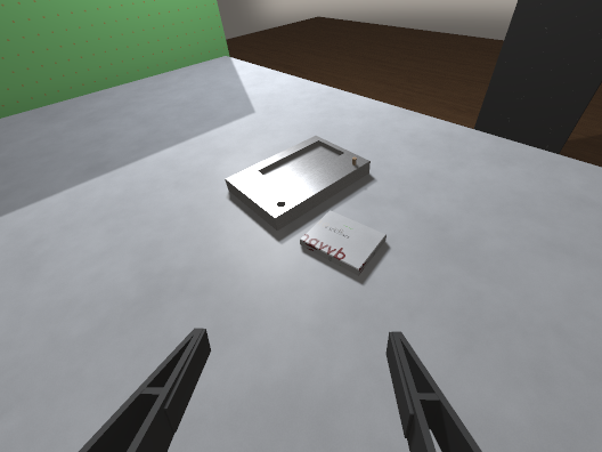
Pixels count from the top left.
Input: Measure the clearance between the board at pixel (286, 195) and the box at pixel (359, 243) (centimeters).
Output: 2.4
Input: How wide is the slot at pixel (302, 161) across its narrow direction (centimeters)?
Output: 5.0
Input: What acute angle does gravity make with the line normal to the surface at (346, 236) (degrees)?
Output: 0
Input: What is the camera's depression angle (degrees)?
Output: 43
